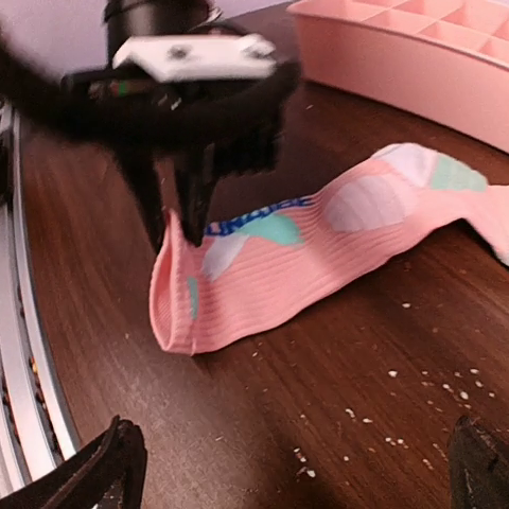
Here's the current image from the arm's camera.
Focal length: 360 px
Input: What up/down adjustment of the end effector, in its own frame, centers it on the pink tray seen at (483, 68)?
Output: 126 millimetres up
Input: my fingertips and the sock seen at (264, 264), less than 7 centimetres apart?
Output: no
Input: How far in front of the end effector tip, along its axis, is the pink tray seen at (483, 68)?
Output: approximately 196 millimetres
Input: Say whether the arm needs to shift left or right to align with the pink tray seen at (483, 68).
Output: right
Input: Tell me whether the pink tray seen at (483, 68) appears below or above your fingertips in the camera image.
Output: above
